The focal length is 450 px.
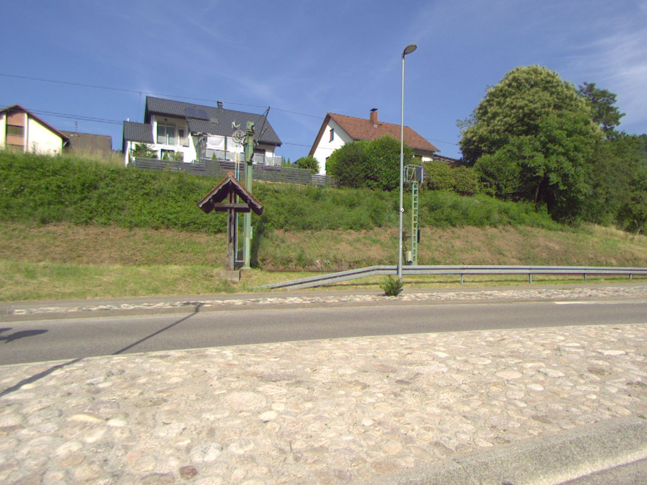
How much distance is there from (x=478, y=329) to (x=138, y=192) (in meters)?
26.3

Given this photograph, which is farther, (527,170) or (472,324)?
(527,170)

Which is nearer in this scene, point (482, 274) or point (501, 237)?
point (482, 274)

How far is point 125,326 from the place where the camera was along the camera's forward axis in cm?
721

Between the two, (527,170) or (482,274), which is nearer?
(482,274)

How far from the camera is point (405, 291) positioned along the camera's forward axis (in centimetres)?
1303

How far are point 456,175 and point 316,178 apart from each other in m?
15.1

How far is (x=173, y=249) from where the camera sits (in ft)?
82.5

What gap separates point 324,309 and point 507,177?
129 feet

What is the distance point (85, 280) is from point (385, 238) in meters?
22.9

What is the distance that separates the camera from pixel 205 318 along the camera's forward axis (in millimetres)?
8132

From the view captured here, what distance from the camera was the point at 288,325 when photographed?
303 inches

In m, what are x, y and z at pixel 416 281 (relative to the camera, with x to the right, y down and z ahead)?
(3.41, 1.39, 16.54)

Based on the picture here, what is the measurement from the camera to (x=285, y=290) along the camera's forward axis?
41.7 ft

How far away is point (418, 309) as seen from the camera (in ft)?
33.5

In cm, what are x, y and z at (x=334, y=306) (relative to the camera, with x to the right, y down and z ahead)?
(25, 140, 1018)

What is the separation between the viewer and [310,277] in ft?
47.8

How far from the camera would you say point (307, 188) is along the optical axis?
34484 millimetres

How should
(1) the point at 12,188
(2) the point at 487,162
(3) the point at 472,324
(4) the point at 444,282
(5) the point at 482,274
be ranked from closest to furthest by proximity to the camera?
(3) the point at 472,324, (4) the point at 444,282, (5) the point at 482,274, (1) the point at 12,188, (2) the point at 487,162

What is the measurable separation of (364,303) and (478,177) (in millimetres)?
37602

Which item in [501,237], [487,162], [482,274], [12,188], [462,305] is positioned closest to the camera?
[462,305]

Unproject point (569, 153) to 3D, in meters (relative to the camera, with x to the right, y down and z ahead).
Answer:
(23.23, -8.01, 42.78)

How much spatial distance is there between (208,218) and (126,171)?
6214mm
